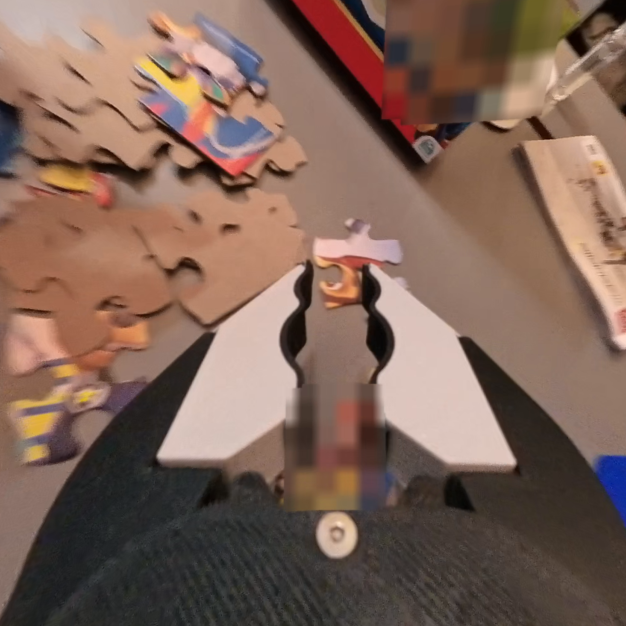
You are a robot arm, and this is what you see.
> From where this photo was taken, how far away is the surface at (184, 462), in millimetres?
It's about 67 mm away.
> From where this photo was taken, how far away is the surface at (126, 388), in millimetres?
It's about 158 mm away.
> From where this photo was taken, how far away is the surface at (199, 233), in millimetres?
It's about 180 mm away.
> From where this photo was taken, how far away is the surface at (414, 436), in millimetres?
It's about 68 mm away.
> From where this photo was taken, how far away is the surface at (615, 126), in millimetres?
It's about 367 mm away.
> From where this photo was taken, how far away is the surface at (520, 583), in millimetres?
It's about 45 mm away.
